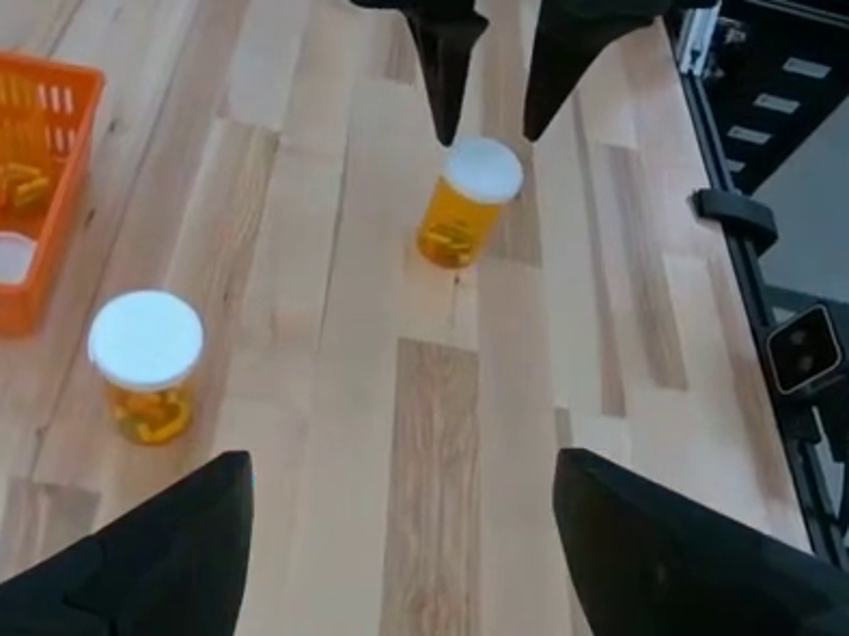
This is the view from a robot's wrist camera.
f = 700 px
Estimate how much forward motion is left before the fingertips draw even with the pill bottle seen at <149, 330>. Say it as you would aloud.
Answer:
seventeen centimetres
Estimate how much forward motion is left before the fingertips draw even with the round white cap seen at <483, 171>. Say it as you would aloud.
Answer:
twenty-nine centimetres
Estimate how much forward motion is left before the fingertips draw even with the basket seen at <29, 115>. Say it as you would aloud.
Answer:
thirty-one centimetres
